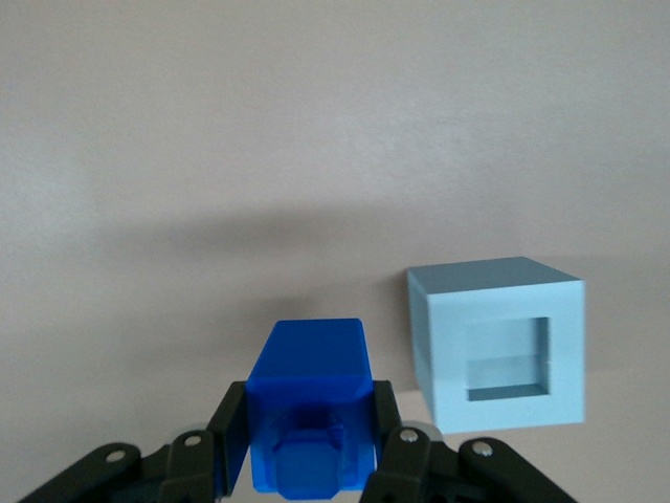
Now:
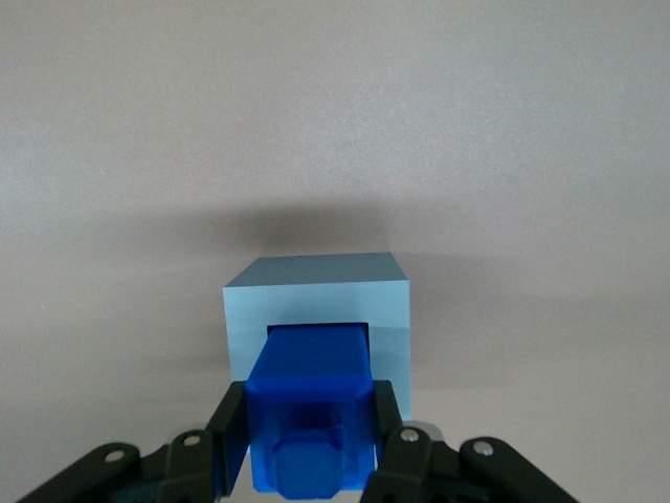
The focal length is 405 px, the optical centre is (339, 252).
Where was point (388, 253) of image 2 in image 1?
[523, 257]
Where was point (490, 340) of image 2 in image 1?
[610, 328]
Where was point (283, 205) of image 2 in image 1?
[430, 221]
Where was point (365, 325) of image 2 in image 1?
[544, 319]
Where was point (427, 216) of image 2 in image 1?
[555, 224]
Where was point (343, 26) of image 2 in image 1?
[481, 65]
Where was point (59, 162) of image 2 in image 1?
[232, 194]
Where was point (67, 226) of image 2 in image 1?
[238, 250]
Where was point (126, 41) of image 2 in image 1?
[293, 87]
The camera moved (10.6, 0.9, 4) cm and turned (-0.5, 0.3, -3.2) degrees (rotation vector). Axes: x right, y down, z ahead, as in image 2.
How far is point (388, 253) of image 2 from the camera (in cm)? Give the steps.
Same point in image 1: (523, 257)
Lens distortion: small
Without the rotation = (523, 257) rotated by (0.5, -0.3, 3.2) degrees = (520, 264)
Parallax in x = 520 − 388 = 132 px
Pixels from centre = 520 − 339 = 181 px
Depth = (focal length × move right − pixels from centre × move ahead) ÷ parallax = (405 × 10.6 − 181 × 4) ÷ 132 = (4293 − 724) ÷ 132 = 3569 ÷ 132 = 27.0 cm
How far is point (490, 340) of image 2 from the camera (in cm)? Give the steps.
Same point in image 1: (610, 328)
Lens distortion: small
Without the rotation = (610, 328) rotated by (0.5, -0.3, 3.2) degrees = (602, 339)
Parallax in x = 602 − 490 = 112 px
Pixels from centre = 602 − 339 = 263 px
Depth = (focal length × move right − pixels from centre × move ahead) ÷ parallax = (405 × 10.6 − 263 × 4) ÷ 112 = (4293 − 1052) ÷ 112 = 3241 ÷ 112 = 28.9 cm
